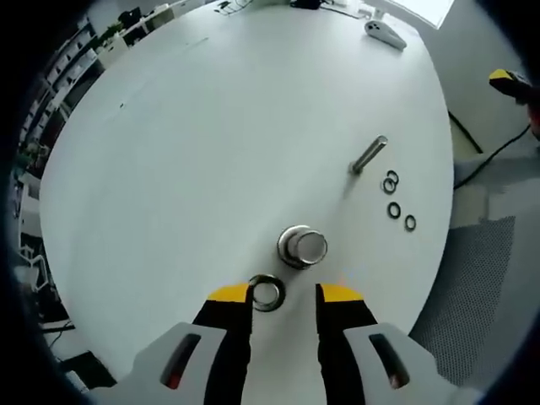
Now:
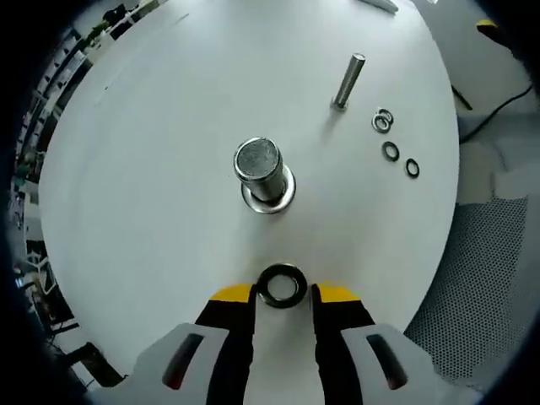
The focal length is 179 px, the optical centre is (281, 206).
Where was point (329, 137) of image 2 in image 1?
[346, 200]
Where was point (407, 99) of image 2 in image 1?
[412, 156]
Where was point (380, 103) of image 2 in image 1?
[388, 164]
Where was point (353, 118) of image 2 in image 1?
[366, 182]
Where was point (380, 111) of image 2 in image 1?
[389, 173]
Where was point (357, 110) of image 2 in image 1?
[369, 173]
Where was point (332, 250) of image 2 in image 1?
hidden
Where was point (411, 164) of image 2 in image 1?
[409, 220]
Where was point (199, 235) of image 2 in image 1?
[235, 280]
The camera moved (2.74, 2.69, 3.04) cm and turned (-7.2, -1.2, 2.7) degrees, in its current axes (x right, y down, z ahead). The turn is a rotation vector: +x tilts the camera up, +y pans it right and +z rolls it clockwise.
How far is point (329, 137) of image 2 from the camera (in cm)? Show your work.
In image 1: (346, 200)
Lens distortion: too large to triangulate
Depth by eye ≈ 13.5 cm
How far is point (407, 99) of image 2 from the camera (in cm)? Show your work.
In image 1: (412, 156)
Lens distortion: too large to triangulate
Depth by eye ≈ 14.1 cm
